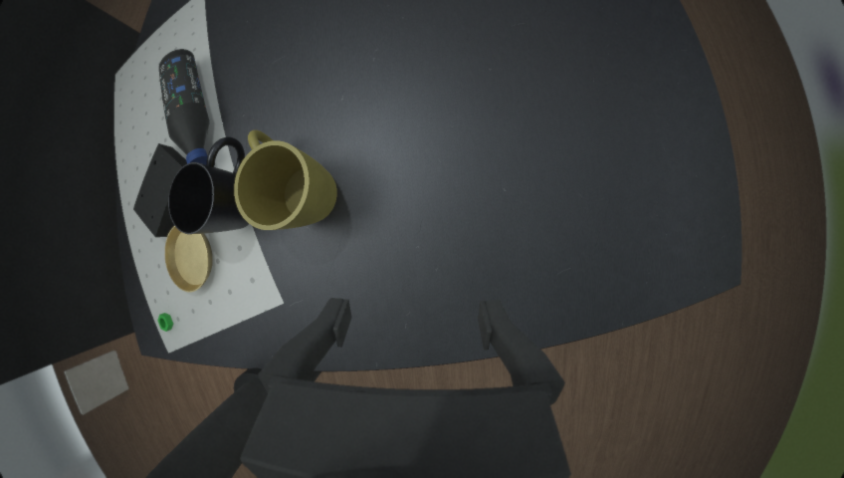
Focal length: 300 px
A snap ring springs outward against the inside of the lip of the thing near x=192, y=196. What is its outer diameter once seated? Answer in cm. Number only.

7.2

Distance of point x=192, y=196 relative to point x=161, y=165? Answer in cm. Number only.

11.1

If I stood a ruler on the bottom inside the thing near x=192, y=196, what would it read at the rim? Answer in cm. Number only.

8.9

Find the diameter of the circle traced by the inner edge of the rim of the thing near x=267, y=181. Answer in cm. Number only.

7.1

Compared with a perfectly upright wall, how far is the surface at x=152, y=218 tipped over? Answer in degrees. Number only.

90

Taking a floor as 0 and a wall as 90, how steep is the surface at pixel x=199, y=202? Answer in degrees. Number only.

88

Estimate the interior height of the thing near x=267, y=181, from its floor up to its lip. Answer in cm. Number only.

8.9

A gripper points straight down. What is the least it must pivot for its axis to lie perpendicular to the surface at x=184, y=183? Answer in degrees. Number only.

90

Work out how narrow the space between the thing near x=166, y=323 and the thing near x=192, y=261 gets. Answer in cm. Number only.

7.3

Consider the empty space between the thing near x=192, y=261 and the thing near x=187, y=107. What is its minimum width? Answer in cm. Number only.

7.2

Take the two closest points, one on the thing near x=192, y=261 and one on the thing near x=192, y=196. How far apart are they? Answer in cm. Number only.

3.0

